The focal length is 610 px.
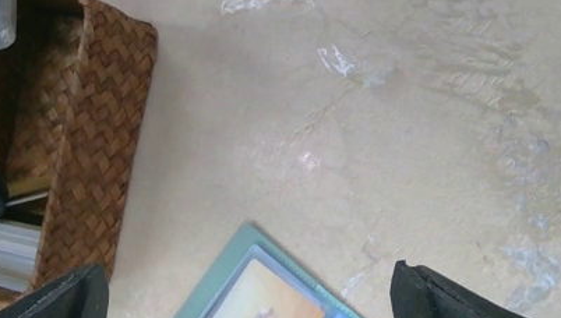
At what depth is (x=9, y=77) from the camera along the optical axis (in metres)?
0.431

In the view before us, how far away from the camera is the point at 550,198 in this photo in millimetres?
329

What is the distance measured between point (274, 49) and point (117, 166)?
12.6cm

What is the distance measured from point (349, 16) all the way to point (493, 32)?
0.084 meters

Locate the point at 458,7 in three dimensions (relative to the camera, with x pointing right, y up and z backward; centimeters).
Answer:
(10.2, 8.7, -35.0)

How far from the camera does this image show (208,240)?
0.389 meters

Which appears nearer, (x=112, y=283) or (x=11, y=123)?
(x=112, y=283)

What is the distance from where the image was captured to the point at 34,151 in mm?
433

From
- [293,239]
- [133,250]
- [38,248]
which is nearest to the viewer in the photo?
[38,248]

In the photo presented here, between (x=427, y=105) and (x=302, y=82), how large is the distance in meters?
0.077

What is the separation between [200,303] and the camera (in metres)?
0.381

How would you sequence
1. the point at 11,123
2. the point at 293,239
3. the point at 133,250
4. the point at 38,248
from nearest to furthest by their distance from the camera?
the point at 38,248 → the point at 293,239 → the point at 133,250 → the point at 11,123

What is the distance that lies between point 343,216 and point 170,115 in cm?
13.4

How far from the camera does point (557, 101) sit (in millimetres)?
331

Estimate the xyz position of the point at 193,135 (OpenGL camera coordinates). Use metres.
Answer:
(-0.058, 0.015, -0.397)

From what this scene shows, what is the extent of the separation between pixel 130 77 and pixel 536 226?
0.844 feet

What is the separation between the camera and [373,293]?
0.354 m

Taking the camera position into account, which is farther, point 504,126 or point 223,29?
point 223,29

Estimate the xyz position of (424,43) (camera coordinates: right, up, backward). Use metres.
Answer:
(0.084, 0.067, -0.354)

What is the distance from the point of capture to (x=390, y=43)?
361 millimetres

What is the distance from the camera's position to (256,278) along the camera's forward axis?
366 mm

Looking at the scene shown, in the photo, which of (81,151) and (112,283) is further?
(112,283)

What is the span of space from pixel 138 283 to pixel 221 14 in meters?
0.187
